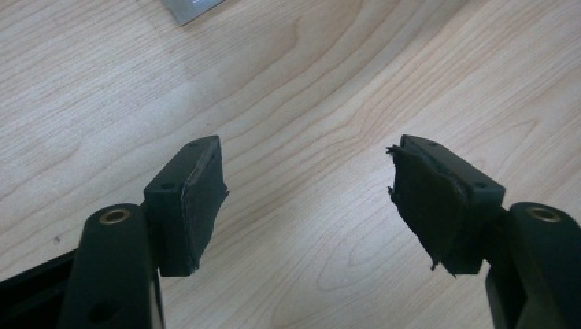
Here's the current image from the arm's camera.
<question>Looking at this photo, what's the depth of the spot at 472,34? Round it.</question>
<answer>about 19 cm</answer>
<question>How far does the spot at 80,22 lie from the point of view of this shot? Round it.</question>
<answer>about 15 cm</answer>
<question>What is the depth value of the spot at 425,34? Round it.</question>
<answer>about 18 cm</answer>
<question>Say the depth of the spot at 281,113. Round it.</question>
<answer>about 16 cm</answer>
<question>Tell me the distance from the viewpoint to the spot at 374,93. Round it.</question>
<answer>about 17 cm</answer>
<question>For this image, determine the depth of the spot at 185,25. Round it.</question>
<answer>about 16 cm</answer>
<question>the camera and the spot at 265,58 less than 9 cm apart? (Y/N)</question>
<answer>N</answer>
